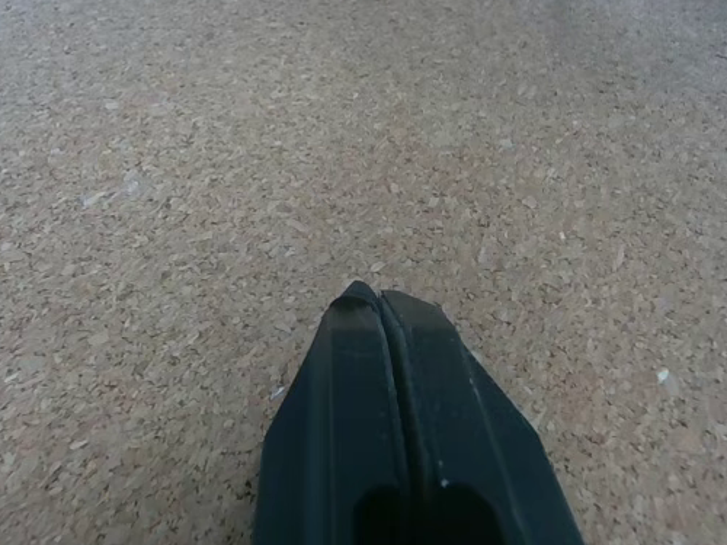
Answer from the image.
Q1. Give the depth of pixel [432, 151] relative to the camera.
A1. roughly 0.143m

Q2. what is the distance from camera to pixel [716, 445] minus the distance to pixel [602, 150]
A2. roughly -0.050m

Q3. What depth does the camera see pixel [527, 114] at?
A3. roughly 0.156m

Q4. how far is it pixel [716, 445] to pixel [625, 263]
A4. roughly 0.040m

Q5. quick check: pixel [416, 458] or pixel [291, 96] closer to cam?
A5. pixel [416, 458]

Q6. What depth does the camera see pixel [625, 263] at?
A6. roughly 0.123m

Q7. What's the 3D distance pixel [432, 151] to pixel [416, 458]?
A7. roughly 0.096m

